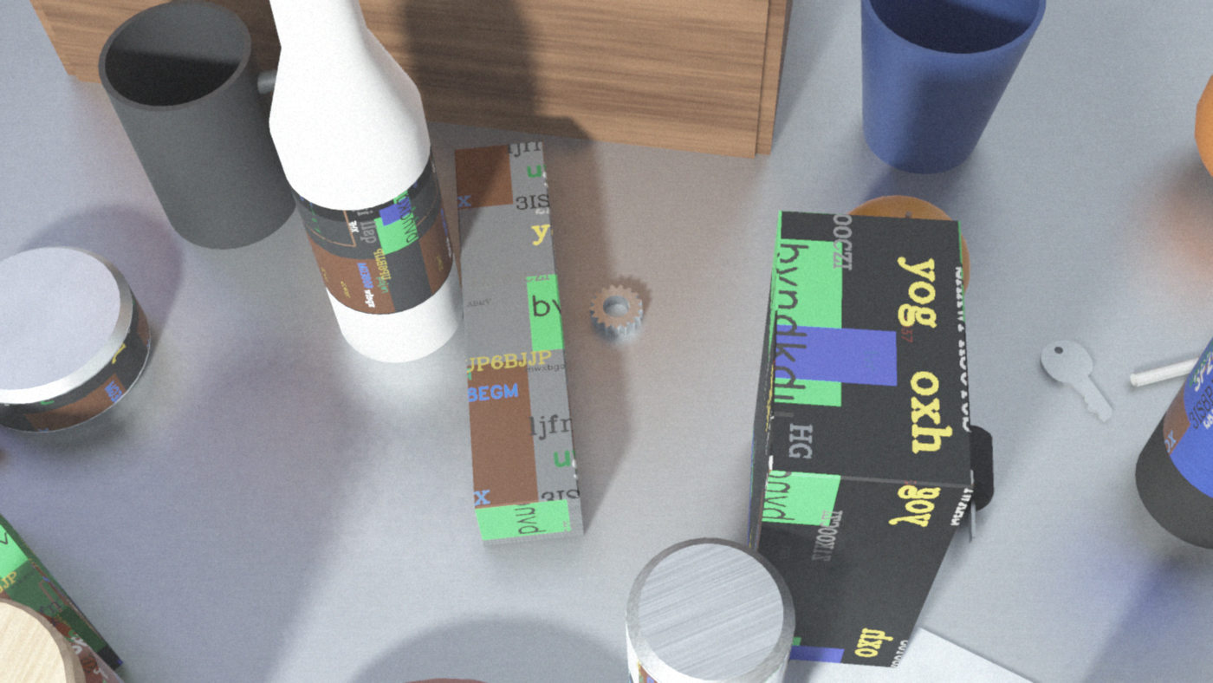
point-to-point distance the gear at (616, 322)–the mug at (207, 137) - 20.2 centimeters.
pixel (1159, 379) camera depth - 62.0 centimeters.
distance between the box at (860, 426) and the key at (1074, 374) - 23.6 centimeters.
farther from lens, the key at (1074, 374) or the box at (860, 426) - The key.
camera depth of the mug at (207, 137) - 61.5 centimeters.
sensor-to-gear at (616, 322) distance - 64.1 centimeters.
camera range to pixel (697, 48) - 64.3 centimeters.
